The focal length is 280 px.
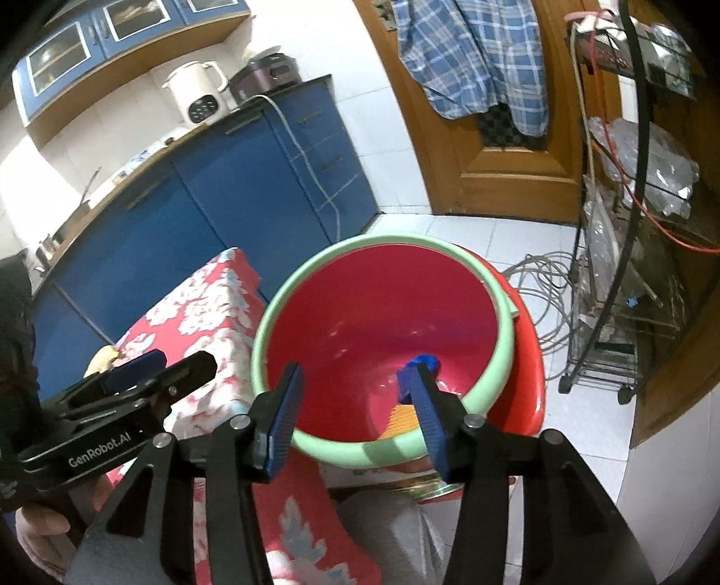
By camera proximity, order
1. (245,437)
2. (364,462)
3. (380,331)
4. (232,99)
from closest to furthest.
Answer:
1. (245,437)
2. (364,462)
3. (380,331)
4. (232,99)

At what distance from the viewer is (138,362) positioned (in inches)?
6.44

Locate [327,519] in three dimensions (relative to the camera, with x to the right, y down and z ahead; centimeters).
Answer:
(-2.7, 19.5, 18.6)

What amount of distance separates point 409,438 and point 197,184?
839 millimetres

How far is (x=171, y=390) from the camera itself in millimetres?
111

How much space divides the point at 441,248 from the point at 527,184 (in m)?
0.918

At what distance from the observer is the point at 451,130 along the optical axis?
0.873m

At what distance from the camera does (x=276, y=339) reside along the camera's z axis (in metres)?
0.291

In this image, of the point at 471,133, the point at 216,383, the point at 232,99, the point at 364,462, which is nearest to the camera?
the point at 364,462

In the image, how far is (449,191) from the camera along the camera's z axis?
1.103 m

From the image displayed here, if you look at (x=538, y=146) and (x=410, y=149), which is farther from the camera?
(x=410, y=149)

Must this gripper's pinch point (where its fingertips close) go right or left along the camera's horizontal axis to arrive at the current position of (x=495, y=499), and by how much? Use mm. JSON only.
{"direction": "right", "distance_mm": 30}

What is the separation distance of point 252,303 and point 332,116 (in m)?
1.018

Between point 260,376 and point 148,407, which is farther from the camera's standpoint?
point 260,376

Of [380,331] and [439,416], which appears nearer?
[439,416]

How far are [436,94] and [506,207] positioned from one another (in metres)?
0.546

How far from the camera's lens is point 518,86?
54.6 cm

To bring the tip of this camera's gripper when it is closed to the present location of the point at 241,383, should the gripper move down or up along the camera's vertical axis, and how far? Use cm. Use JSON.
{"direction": "down", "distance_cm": 4.1}

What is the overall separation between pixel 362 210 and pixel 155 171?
94.7cm

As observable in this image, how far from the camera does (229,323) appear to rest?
291 mm

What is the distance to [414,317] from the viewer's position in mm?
386

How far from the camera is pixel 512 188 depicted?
0.926 meters

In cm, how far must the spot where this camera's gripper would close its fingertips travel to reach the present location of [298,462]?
15.2

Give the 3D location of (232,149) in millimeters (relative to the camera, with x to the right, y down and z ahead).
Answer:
(-402, -476, 727)

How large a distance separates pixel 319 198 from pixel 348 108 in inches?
17.98

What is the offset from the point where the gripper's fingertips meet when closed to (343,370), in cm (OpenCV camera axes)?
(-2.4, 7.3, 28.1)

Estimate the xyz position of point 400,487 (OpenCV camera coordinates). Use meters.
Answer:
(0.064, 0.283, 0.341)
